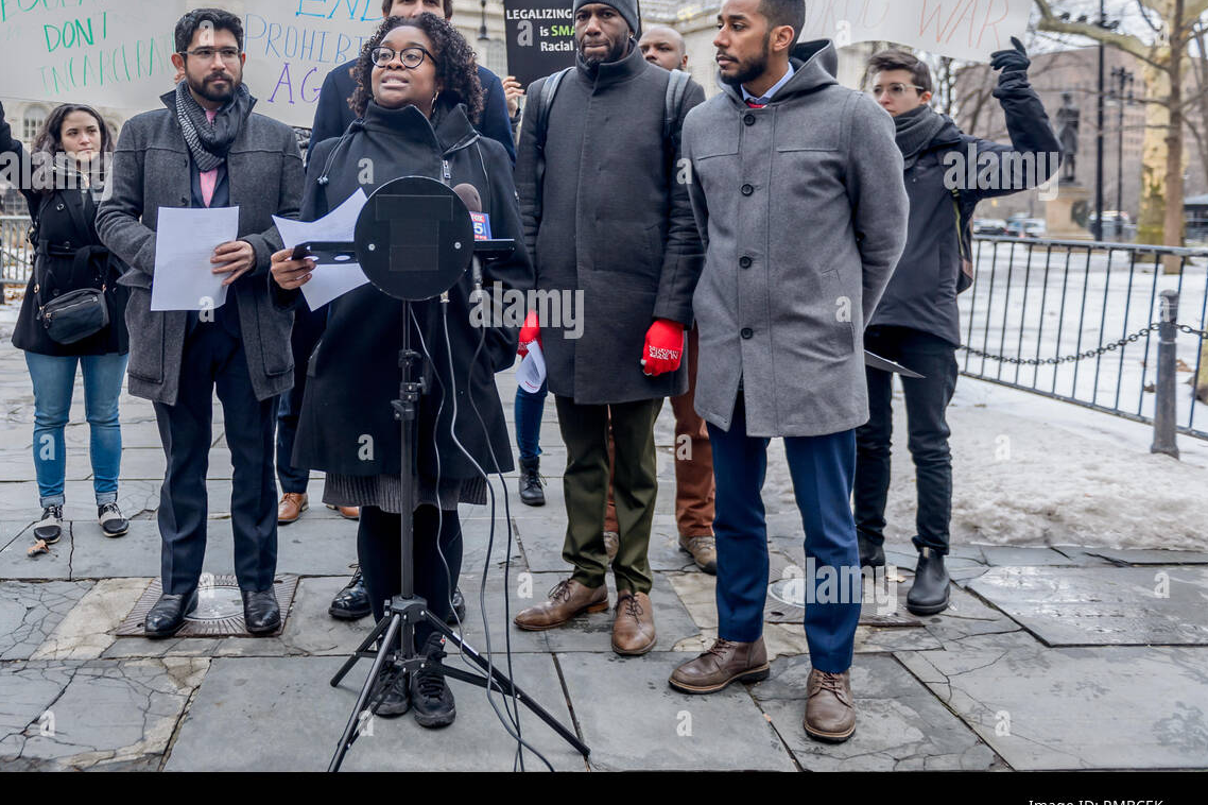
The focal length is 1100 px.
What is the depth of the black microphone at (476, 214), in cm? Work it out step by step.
Edge pixels: (462, 183), (479, 301)
True size across the view ≈ 32.8 cm
Size in the image = √((479 − 462)² + (301 − 183)²) = 119 px
Depth = focal length × true size / size in the image = 1100 × 32.8 / 119 = 303.2 cm
